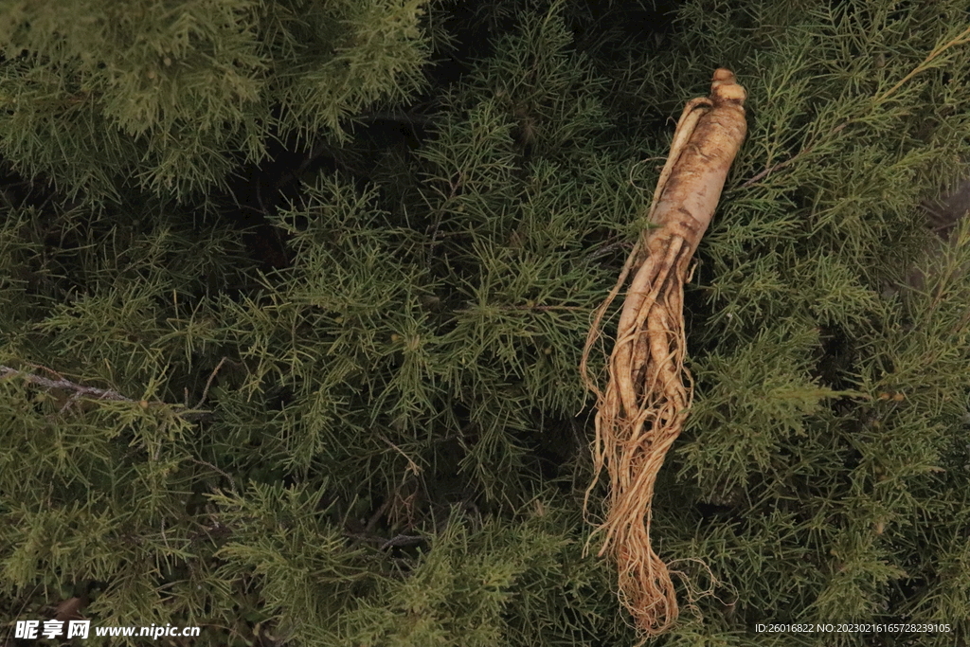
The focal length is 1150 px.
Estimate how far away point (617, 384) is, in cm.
60.8
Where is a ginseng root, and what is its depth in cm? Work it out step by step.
Position in the image: (657, 345)
Opposite edges: (635, 620), (720, 69)
Size in pixels = √((720 - 635)² + (620 - 69)²) = 558 px
Actual size ≈ 29.5 cm
Distance = focal length × actual size / size in pixels = 1150 × 29.5 / 558 = 60.8 cm
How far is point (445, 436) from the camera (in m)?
0.650
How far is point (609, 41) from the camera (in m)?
0.688
